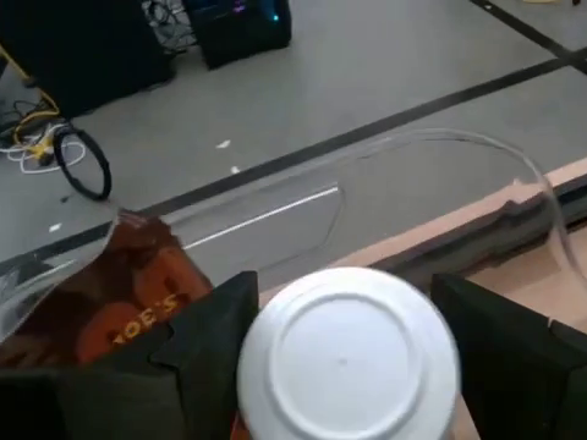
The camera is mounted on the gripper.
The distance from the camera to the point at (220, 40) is 6.4 ft.
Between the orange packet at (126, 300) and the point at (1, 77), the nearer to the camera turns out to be the orange packet at (126, 300).
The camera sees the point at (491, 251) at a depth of 0.7 ft.
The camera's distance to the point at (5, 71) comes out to 7.4 ft.
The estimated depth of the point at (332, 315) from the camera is 0.3 ft.
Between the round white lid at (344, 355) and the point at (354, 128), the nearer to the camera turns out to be the round white lid at (344, 355).
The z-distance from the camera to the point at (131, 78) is 6.5 ft.
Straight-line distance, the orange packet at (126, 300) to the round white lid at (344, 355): 0.2 ft.
